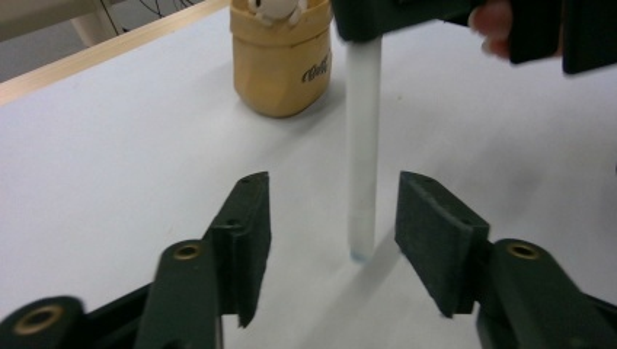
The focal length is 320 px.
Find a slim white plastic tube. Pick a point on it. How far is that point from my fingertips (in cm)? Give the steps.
Where the fingertips would meet: at (335, 195), depth ≈ 11.4 cm
Slim white plastic tube: at (363, 87), depth ≈ 12.4 cm
Ahead = object depth − fingertip depth = 12.4 − 11.4 = 1.0 cm
Right of the fingertips ≈ 1.2 cm
Down from the fingertips ≈ -4.2 cm
Total distance = √(ahead² + right² + down²) = √(1.0² + 1.2² + (-4.2)²) = 4.5 cm
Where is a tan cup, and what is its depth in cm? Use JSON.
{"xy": [281, 51], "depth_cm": 22.0}
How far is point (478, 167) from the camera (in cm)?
22.1
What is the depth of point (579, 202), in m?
0.199
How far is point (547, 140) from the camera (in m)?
0.237
